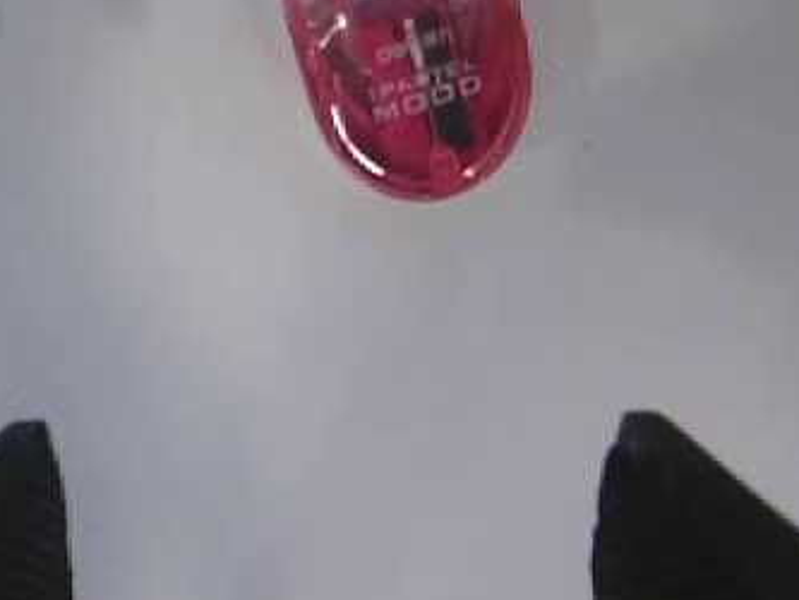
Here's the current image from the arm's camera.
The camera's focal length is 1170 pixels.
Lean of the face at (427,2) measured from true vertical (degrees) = 64°
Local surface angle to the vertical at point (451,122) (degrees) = 86°
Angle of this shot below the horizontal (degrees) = 65°
